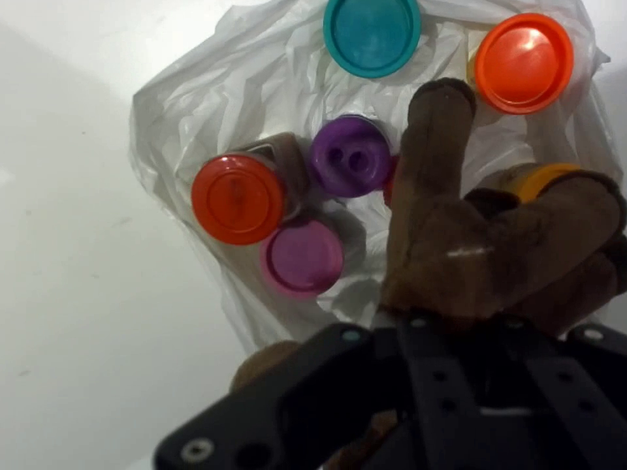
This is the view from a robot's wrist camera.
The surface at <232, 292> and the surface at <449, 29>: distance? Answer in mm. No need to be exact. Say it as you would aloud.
two hundred two millimetres
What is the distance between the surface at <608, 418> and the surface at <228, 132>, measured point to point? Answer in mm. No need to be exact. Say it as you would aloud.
two hundred fifty millimetres
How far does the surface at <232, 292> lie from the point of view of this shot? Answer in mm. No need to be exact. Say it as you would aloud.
two hundred eighty-one millimetres
